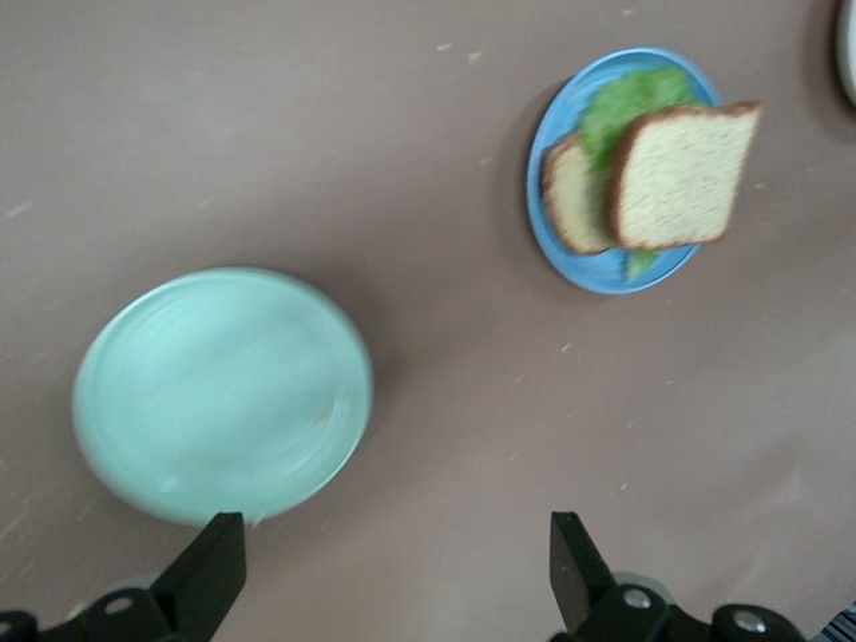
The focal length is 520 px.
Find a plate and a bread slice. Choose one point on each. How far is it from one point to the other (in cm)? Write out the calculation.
Plate: at (224, 388), depth ≈ 39.4 cm
Bread slice: at (678, 159), depth ≈ 42.5 cm
Offset across the image ≈ 40.7 cm
Depth offset = 42.5 − 39.4 = 3.1 cm
Straight-line distance = √(offset across the image² + depth offset²) = √(40.7² + 3.1²) = 40.8 cm
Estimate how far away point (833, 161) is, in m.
0.531
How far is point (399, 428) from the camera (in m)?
0.457
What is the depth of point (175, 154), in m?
0.346
